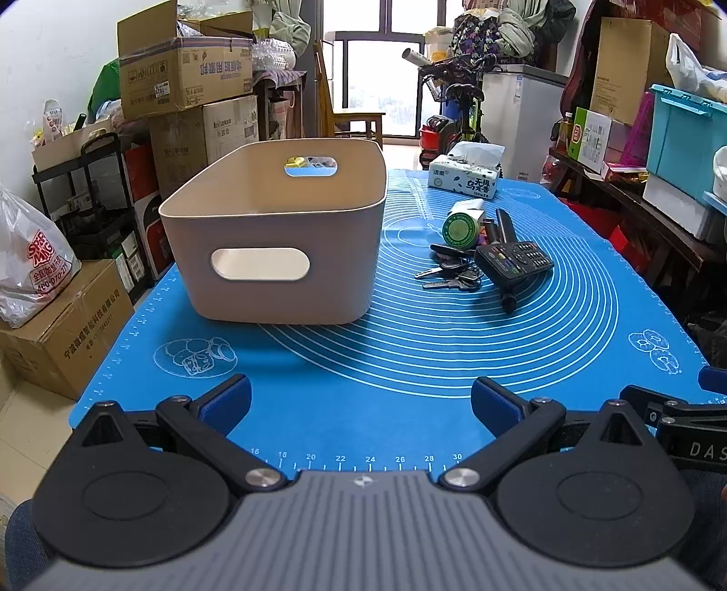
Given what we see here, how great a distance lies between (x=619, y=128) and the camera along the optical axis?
780mm

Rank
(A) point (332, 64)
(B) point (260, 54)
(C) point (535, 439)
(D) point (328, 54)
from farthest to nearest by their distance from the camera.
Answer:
(A) point (332, 64) > (D) point (328, 54) > (B) point (260, 54) > (C) point (535, 439)

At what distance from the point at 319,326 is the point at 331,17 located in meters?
3.239

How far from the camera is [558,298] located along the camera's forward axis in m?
0.354

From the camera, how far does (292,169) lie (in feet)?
1.630

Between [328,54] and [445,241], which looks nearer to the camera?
[445,241]

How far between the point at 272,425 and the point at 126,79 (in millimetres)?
1109

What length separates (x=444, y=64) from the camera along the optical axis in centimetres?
116.4

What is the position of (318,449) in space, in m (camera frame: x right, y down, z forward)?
(-0.031, 0.101, 0.211)

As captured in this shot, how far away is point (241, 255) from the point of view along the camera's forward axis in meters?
0.402

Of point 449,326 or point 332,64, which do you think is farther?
point 332,64

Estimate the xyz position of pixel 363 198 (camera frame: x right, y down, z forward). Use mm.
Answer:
(-1, -147, 489)

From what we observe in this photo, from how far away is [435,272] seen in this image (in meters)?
0.384

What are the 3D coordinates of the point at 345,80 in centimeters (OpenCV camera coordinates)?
(-18.0, -202.1, 269.0)

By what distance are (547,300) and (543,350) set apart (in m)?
0.088

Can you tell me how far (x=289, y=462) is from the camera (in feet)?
0.662

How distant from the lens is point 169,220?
23.0 cm

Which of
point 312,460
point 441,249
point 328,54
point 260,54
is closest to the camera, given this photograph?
point 312,460

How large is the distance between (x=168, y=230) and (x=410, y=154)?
282.2 centimetres

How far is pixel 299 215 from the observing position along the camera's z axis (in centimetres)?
22.5

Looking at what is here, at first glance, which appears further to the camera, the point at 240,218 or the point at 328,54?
the point at 328,54

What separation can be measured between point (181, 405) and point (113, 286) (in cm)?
103.9

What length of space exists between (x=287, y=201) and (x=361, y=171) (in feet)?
0.404
